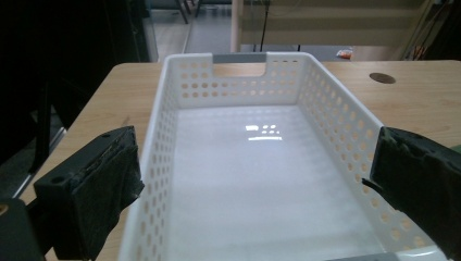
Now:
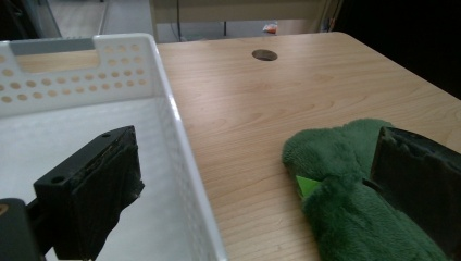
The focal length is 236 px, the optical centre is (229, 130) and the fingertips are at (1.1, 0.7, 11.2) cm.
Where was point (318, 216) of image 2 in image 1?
out of view
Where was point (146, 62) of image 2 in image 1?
[299, 75]
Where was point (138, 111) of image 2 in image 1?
[287, 114]
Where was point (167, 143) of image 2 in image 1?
[327, 142]
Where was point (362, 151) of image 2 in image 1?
out of view
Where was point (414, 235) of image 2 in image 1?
out of view
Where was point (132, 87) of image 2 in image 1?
[282, 94]
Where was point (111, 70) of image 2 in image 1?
[271, 79]
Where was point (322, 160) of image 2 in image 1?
out of view
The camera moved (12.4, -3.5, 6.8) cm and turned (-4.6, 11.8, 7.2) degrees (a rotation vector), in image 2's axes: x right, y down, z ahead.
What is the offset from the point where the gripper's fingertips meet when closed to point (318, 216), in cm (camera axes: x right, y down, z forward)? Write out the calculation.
Match in image 1: out of view, so can't triangulate
Depth by eye ~ 18.2 cm
Right of the camera ~ 6.9 cm
Down from the camera ~ 6.8 cm
From the fingertips = (right, down, depth) - fingertips = (6.9, 6.8, 18.2) - (1.1, 0.7, 11.2) = (5.8, 6.1, 7.0) cm
Between the fingers? no
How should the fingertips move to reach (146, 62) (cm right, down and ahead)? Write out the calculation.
Match in image 1: (299, 75)
Lens distortion: small
Corrected for the turn = (299, 75) rotated by (4.6, -11.8, -7.2) degrees = (241, 52)
Shift in x = 241 - 146 = 95 px
Pixels from centre = 241 - 229 = 12 px
Depth = (focal length * move right - pixels from centre * move ahead) / shift = (236 * 12.4 - 12 * 6.8) / 95 = (2926.4 - 81.6) / 95 = 2844.8 / 95 = 29.9 cm
Right of the camera = (x - centre x) * depth / focal length = (146 - 229) * 29.9 / 236 = -10.5 cm
Down from the camera = (y - centre y) * depth / focal length = (62 - 130) * 29.9 / 236 = -8.6 cm
From the fingertips = (right, down, depth) - fingertips = (-10.5, -8.6, 29.9) - (1.1, 0.7, 11.2) = (-11.6, -9.3, 18.7) cm
Between the fingers? no
